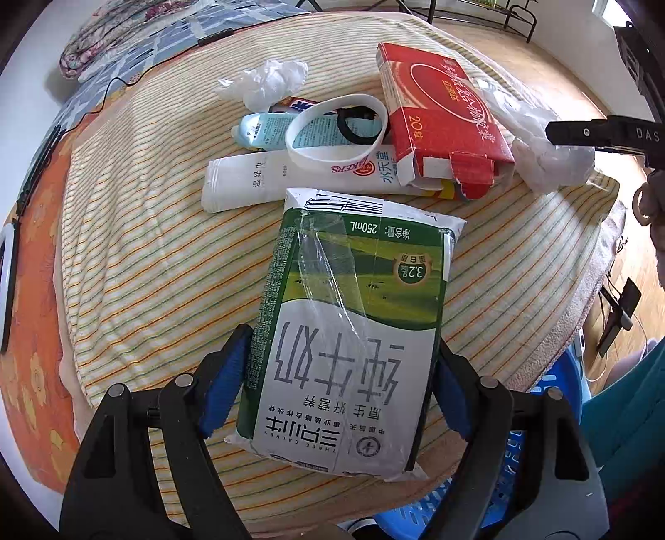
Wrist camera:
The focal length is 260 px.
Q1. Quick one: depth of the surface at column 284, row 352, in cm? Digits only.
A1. 8.9

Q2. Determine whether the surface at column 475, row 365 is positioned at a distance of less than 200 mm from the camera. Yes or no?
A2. Yes

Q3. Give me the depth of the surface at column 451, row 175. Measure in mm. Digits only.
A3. 129

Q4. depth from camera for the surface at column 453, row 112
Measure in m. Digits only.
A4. 0.135

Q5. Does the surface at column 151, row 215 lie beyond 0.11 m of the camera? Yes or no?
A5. Yes

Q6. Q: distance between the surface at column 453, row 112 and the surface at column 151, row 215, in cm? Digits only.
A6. 22.2

